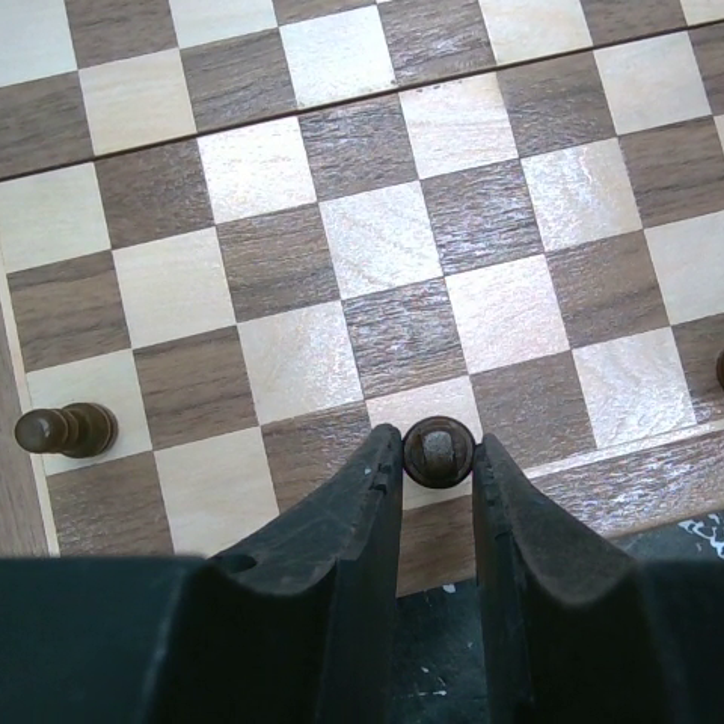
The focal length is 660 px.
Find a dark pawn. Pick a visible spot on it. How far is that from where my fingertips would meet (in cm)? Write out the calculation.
Where the fingertips would meet: at (436, 446), depth ≈ 14.9 cm
Dark pawn: at (74, 430), depth ≈ 16.5 cm
Ahead = object depth - fingertip depth = 16.5 - 14.9 = 1.6 cm
Right of the fingertips ≈ -9.2 cm
Down from the fingertips ≈ -0.2 cm
Total distance = √(ahead² + right² + down²) = √(1.6² + (-9.2)² + (-0.2)²) = 9.3 cm
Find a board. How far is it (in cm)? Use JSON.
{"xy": [487, 248], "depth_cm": 19.1}
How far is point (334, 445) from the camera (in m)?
0.18
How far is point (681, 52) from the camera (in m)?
0.20
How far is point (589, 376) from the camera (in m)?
0.19
